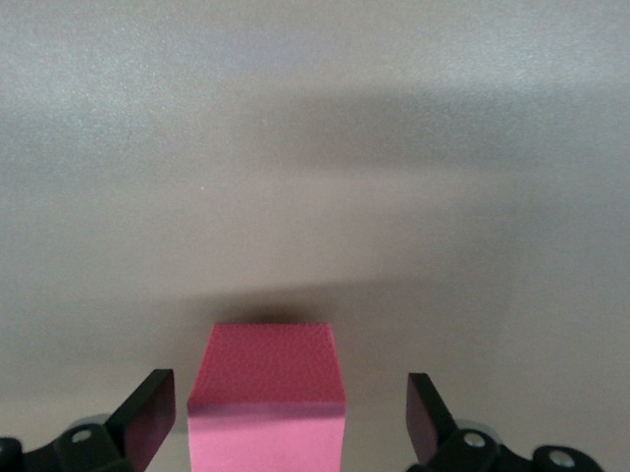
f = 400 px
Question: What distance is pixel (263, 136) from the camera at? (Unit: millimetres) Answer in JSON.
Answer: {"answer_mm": 175}

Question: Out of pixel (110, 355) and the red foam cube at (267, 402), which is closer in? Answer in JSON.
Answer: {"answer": "red foam cube at (267, 402)"}

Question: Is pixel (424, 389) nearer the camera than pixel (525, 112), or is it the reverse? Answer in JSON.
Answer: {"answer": "pixel (424, 389)"}

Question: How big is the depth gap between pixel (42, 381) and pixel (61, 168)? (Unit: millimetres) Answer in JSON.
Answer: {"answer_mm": 32}

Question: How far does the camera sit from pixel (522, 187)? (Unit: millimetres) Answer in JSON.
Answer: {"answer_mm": 190}

